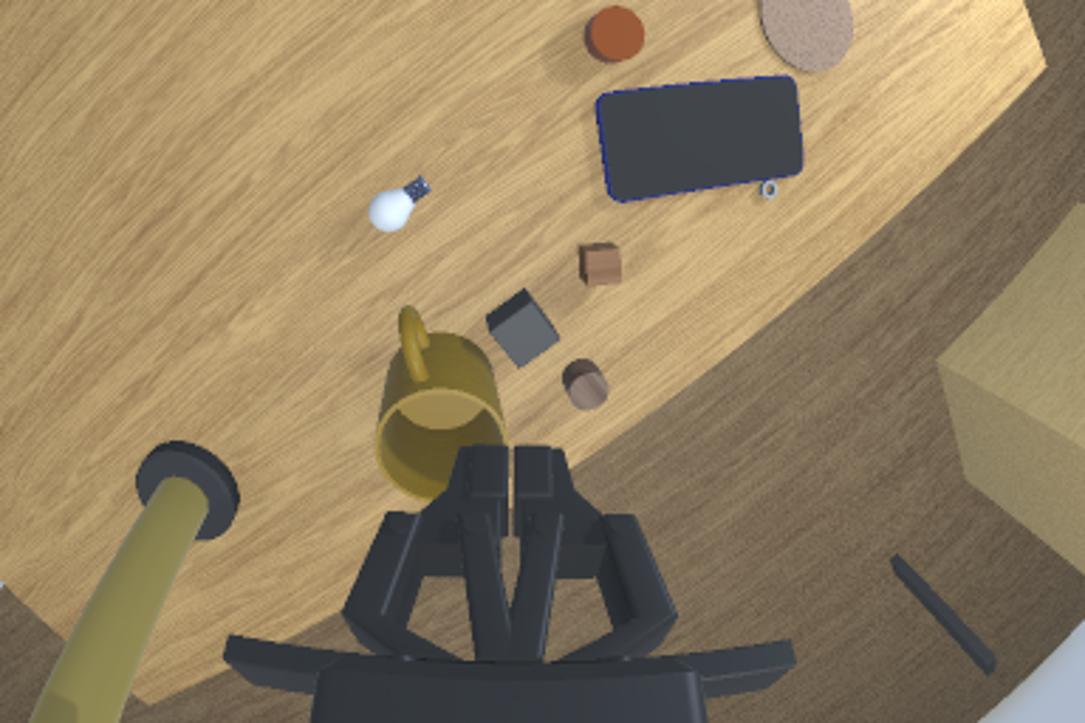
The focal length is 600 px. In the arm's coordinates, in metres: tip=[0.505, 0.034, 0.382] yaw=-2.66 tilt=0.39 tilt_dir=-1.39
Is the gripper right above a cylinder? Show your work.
Cylinder: at (586, 385)
Spot straight below the gripper: (463, 240)
Error right in the image ≈ 0.083 m
Error up in the image ≈ -0.099 m
Image right, in the arm's axes = (cos(yaw), sin(yaw)) = (cos(-2.66), sin(-2.66)) = (-0.886, -0.463)
Image up, in the arm's axes = (-sin(yaw), cos(yaw)) = (0.463, -0.886)
Move = error right × image right + error up × image up = 0.083 × (-0.886, -0.463) + (-0.099) × (0.463, -0.886) = (-0.119, 0.049) m
New position = tip + move = (0.505, 0.034) + (-0.119, 0.049) = (0.386, 0.083) m
Length of the move = √((-0.119)² + 0.049²) = 0.129 m
Lined up (within 0.02 m)? 0.129 ≥ 0.02, so no
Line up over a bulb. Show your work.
Bulb: at (396, 204)
Spot straight below the gripper: (463, 240)
Error right in the image ≈ -0.044 m
Error up in the image ≈ 0.029 m
Image right, in the arm's axes = (cos(yaw), sin(yaw)) = (cos(-2.66), sin(-2.66)) = (-0.886, -0.463)
Image up, in the arm's axes = (-sin(yaw), cos(yaw)) = (0.463, -0.886)
Move = error right × image right + error up × image up = -0.044 × (-0.886, -0.463) + 0.029 × (0.463, -0.886) = (0.052, -0.005) m
New position = tip + move = (0.505, 0.034) + (0.052, -0.005) = (0.557, 0.029) m
Length of the move = √(0.052² + (-0.005)²) = 0.052 m
Lined up already (within 0.02 m)? 0.052 ≥ 0.02, so no
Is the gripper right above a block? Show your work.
Block: at (521, 329)
Spot straight below the gripper: (463, 240)
Error right in the image ≈ 0.036 m
Error up in the image ≈ -0.053 m
Image right, in the arm's axes = (cos(yaw), sin(yaw)) = (cos(-2.66), sin(-2.66)) = (-0.886, -0.463)
Image up, in the arm's axes = (-sin(yaw), cos(yaw)) = (0.463, -0.886)
Move = error right × image right + error up × image up = 0.036 × (-0.886, -0.463) + (-0.053) × (0.463, -0.886) = (-0.056, 0.030) m
New position = tip + move = (0.505, 0.034) + (-0.056, 0.030) = (0.449, 0.064) m
Length of the move = √((-0.056)² + 0.030²) = 0.064 m
Lined up (within 0.02 m)? 0.064 ≥ 0.02, so no
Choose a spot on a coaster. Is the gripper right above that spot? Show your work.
Coaster: at (806, 15)
Spot straight below the gripper: (463, 240)
Error right in the image ≈ 0.256 m
Error up in the image ≈ 0.177 m
Image right, in the arm's axes = (cos(yaw), sin(yaw)) = (cos(-2.66), sin(-2.66)) = (-0.886, -0.463)
Image up, in the arm's axes = (-sin(yaw), cos(yaw)) = (0.463, -0.886)
Move = error right × image right + error up × image up = 0.256 × (-0.886, -0.463) + 0.177 × (0.463, -0.886) = (-0.145, -0.275) m
New position = tip + move = (0.505, 0.034) + (-0.145, -0.275) = (0.360, -0.241) m
Length of the move = √((-0.145)² + (-0.275)²) = 0.311 m
Lined up (within 0.02 m)? 0.311 ≥ 0.02, so no
